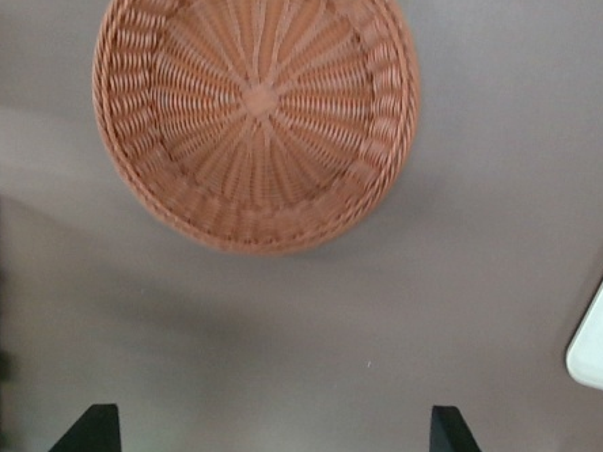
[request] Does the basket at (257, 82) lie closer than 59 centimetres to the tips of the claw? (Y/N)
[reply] Y.
